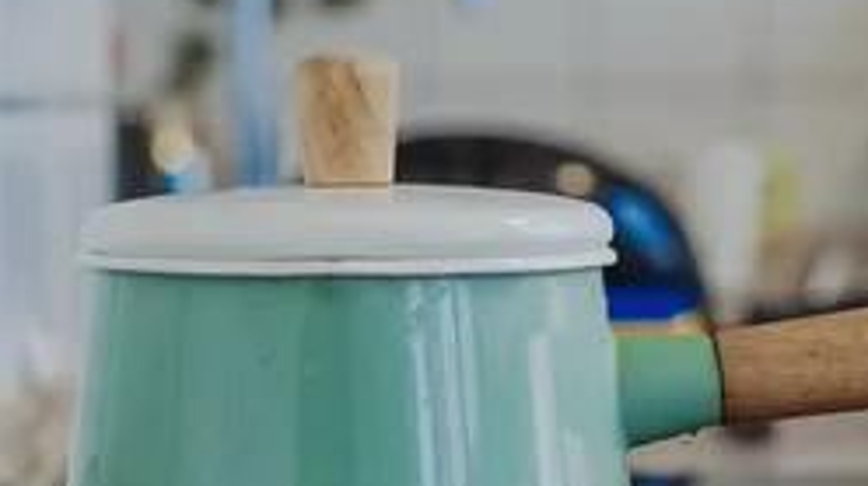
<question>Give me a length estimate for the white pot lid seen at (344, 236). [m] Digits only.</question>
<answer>0.151</answer>
